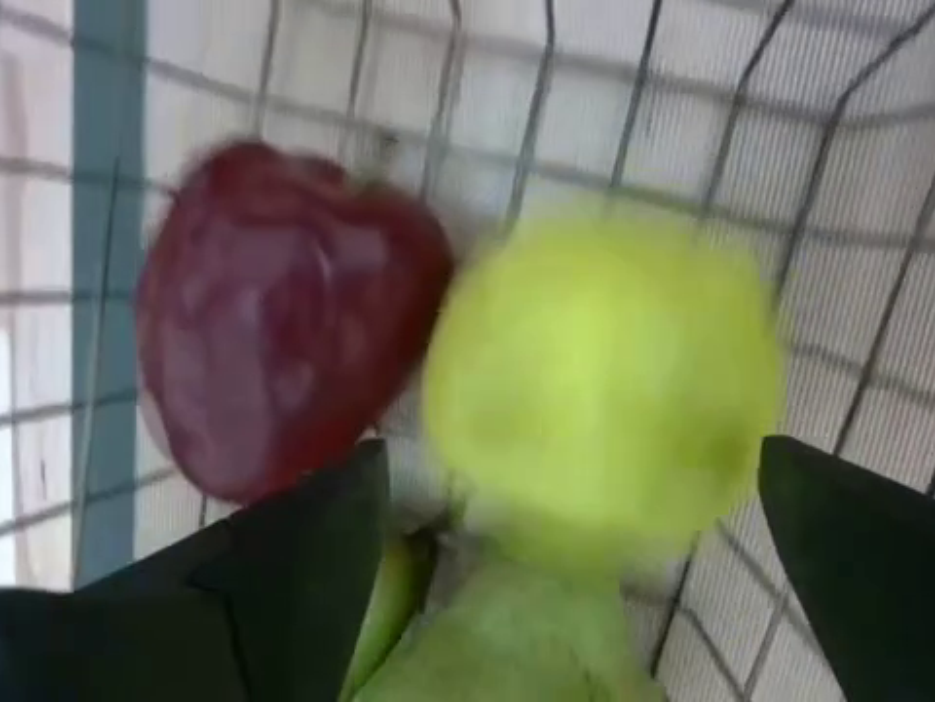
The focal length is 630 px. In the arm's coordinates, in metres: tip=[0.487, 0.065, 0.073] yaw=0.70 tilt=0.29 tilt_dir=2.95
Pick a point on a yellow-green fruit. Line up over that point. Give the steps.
Yellow-green fruit: pixel (598, 381)
Spot straight below the gripper: (574, 465)
Offset right in the picture ≈ 0.004 m
Offset up in the picture ≈ 0.015 m
Picture right, in the arm's axes = (cos(yaw), sin(yaw)) = (cos(0.70), sin(0.70)) = (0.765, 0.644)
Picture up, in the arm's axes = (-sin(yaw), cos(yaw)) = (-0.644, 0.765)
Move = offset right * picture right + offset up * picture up = 0.004 * (0.765, 0.644) + 0.015 * (-0.644, 0.765) = (-0.007, 0.014) m
Goal = tip + move = (0.487, 0.065) + (-0.007, 0.014) = (0.480, 0.079) m
Length of the move = sqrt((-0.007)^2 + 0.014^2) = 0.016 m
Lined up before the move (within 0.02 m)? 0.016 < 0.02, so yes
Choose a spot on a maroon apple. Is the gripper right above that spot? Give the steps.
Maroon apple: pixel (287, 340)
Spot straight below the gripper: (574, 465)
Offset right in the picture ≈ -0.061 m
Offset up in the picture ≈ 0.020 m
Picture right, in the arm's axes = (cos(yaw), sin(yaw)) = (cos(0.70), sin(0.70)) = (0.765, 0.644)
Picture up, in the arm's axes = (-sin(yaw), cos(yaw)) = (-0.644, 0.765)
Move = offset right * picture right + offset up * picture up = -0.061 * (0.765, 0.644) + 0.020 * (-0.644, 0.765) = (-0.060, -0.024) m
Goal = tip + move = (0.487, 0.065) + (-0.060, -0.024) = (0.427, 0.041) m
Length of the move = sqrt((-0.060)^2 + (-0.024)^2) = 0.065 m
Lined up (within 0.02 m)? 0.065 >= 0.02, so no
